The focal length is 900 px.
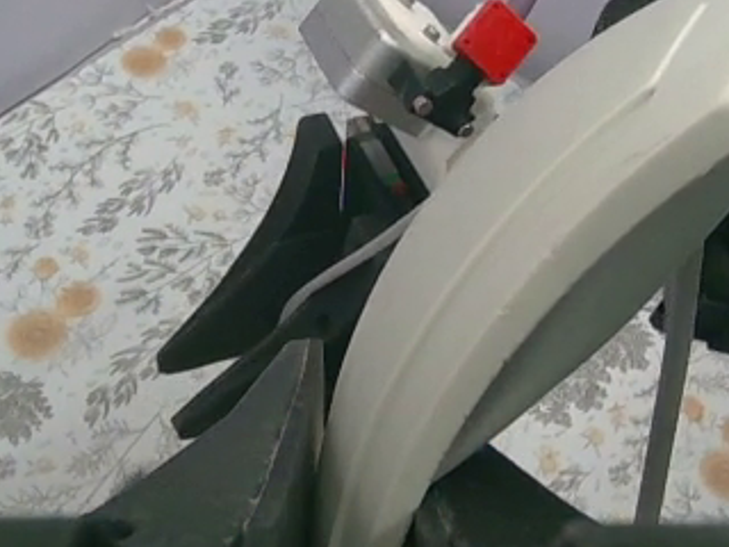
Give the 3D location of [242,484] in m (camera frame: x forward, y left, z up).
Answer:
(0.087, 0.012, -0.020)

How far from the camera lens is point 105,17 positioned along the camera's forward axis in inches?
32.16

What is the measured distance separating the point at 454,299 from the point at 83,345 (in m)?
0.61

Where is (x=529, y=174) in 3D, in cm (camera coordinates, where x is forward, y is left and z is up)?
(8.9, -1.6, 1.0)

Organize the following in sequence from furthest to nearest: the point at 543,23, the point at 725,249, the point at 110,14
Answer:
the point at 543,23
the point at 110,14
the point at 725,249

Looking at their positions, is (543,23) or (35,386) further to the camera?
(543,23)

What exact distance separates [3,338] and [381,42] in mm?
489

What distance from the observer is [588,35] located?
2.802ft

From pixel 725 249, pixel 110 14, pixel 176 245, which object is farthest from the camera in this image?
pixel 110 14

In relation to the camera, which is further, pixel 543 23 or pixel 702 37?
pixel 543 23

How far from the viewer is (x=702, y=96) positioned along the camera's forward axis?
82 millimetres

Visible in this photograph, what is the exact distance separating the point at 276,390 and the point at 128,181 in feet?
2.15

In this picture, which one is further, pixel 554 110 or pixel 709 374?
pixel 709 374

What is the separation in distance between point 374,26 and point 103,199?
1.702 ft

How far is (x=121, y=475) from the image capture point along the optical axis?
1.997ft

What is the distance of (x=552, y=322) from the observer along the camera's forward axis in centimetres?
9.1

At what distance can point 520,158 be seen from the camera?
92mm

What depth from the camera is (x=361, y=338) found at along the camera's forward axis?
102 millimetres

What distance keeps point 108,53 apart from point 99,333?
11.56 inches

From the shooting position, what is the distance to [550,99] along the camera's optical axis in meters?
0.10

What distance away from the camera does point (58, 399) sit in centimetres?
62.9

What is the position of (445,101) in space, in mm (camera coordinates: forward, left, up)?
(264, -24, 51)

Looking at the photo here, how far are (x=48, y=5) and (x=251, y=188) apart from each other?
0.23 m
